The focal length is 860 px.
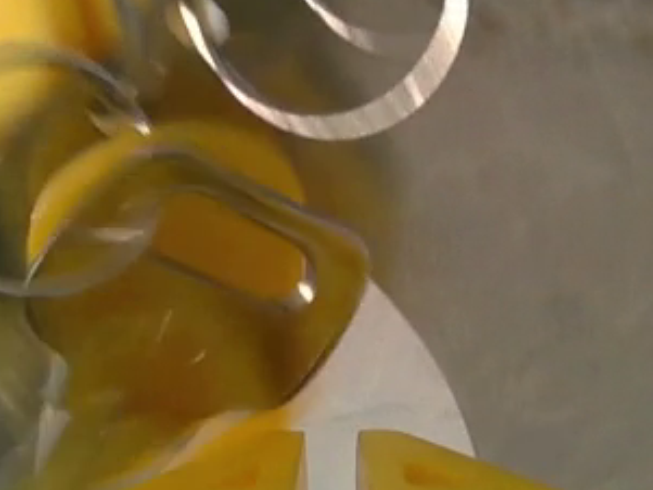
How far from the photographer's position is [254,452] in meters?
0.086

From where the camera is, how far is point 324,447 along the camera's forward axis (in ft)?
1.987

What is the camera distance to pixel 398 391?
58.8cm

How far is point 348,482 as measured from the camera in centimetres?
56.6
